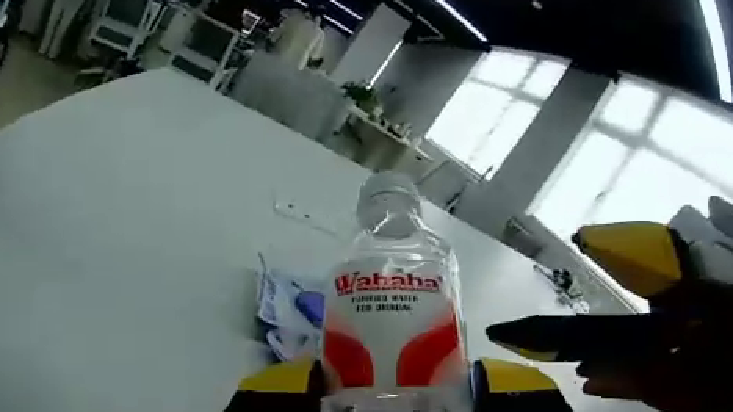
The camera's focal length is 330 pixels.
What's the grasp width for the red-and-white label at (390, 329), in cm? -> 4.3 cm.
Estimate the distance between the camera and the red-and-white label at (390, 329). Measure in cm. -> 9.5 cm.
